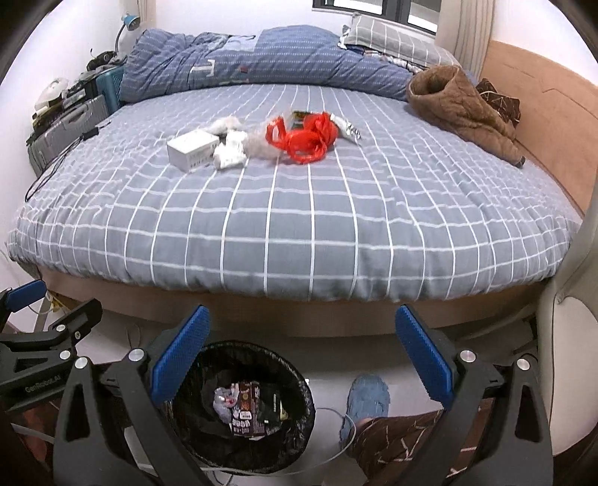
the point at (x=410, y=164) depth estimate (cm): 38.1
the point at (x=487, y=239) z-depth (cm): 26.5
the point at (x=501, y=267) vs the point at (x=153, y=322) closest: point at (x=501, y=267)
the point at (x=191, y=412) ↔ the point at (x=252, y=127) distance (cm): 61.6
the point at (x=191, y=412) depth value (cm): 34.4
camera depth of the point at (x=388, y=161) (cm): 37.7
direct distance the point at (x=487, y=239)–the point at (x=153, y=322) (cm): 92.8
the point at (x=252, y=127) depth from viewpoint (cm): 43.1
